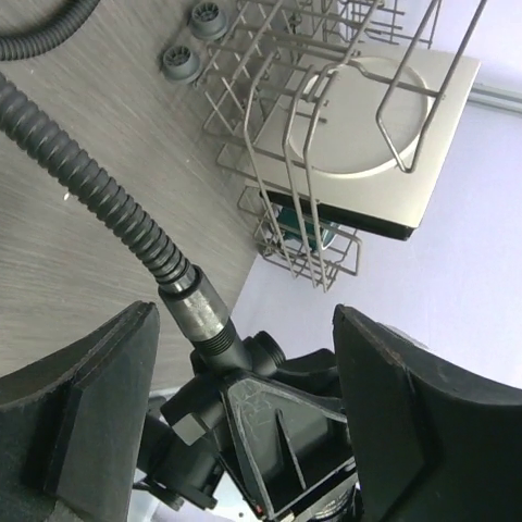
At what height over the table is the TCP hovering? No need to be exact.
21 centimeters

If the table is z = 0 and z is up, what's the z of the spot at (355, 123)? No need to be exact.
15 centimeters

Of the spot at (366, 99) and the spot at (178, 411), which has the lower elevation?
The spot at (366, 99)

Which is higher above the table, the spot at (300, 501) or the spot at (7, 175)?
The spot at (300, 501)

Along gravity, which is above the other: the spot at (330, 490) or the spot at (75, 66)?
The spot at (330, 490)

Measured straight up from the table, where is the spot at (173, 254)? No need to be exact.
18 centimeters

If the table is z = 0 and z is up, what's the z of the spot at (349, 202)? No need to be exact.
18 centimeters

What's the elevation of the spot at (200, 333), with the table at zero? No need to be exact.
19 centimeters

